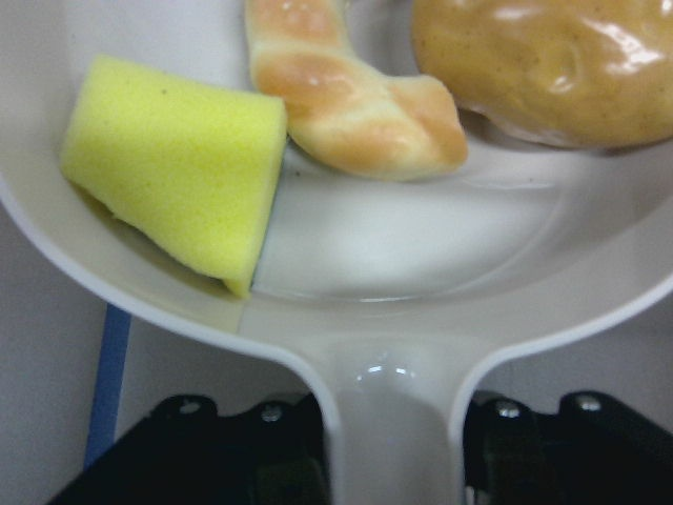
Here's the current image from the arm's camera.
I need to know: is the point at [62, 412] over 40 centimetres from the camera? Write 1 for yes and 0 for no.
0
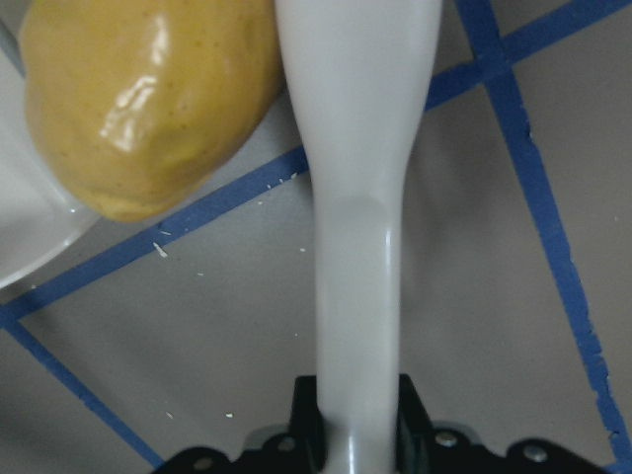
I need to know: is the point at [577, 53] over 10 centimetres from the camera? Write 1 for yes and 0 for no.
1
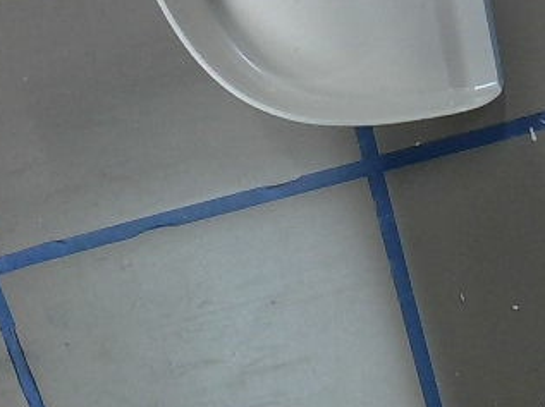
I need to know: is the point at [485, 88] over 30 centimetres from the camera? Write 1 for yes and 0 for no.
1
